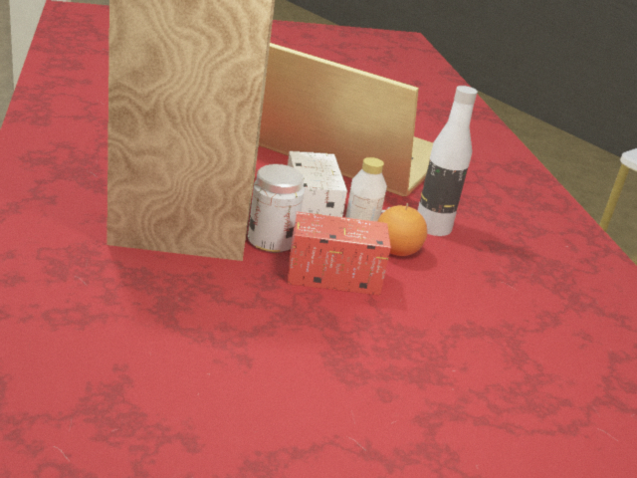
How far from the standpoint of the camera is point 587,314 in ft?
3.728

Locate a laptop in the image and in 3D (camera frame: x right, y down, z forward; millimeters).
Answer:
(342, 118), at (40, -197, 1317)

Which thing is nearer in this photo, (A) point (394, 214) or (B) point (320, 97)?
(A) point (394, 214)

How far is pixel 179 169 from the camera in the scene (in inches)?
41.58

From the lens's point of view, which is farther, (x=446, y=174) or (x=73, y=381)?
(x=446, y=174)

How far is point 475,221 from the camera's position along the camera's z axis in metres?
1.330

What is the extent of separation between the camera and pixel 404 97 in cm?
122.5

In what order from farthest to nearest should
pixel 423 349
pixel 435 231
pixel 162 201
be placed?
pixel 435 231 > pixel 162 201 > pixel 423 349

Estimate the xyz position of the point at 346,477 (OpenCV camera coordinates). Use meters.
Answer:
(0.029, 0.239, 0.812)

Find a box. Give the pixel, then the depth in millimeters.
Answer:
(319, 183), 1216 millimeters

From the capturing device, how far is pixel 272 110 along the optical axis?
1.385m

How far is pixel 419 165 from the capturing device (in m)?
1.460

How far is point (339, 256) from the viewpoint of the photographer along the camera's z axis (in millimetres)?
1070

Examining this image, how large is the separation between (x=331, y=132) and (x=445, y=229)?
0.834 ft

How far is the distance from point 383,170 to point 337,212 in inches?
6.47

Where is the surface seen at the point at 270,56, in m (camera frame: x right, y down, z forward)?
(-0.078, -0.295, 1.304)

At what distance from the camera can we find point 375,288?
3.595 ft

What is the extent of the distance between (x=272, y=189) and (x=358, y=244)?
0.474 ft

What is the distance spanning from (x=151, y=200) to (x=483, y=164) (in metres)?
0.709
